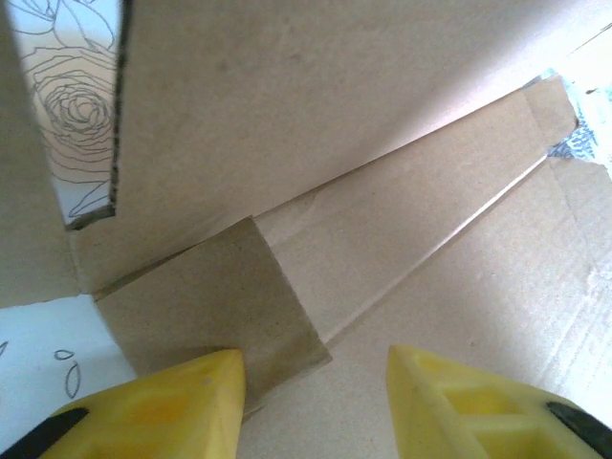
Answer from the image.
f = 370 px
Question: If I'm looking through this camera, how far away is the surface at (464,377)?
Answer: 2.9 in

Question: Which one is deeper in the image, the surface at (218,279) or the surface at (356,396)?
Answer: The surface at (356,396)

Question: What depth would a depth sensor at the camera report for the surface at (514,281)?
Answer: 8.0 in

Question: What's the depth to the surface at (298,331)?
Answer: 4.0 in

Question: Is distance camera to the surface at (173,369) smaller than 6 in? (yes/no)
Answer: Yes

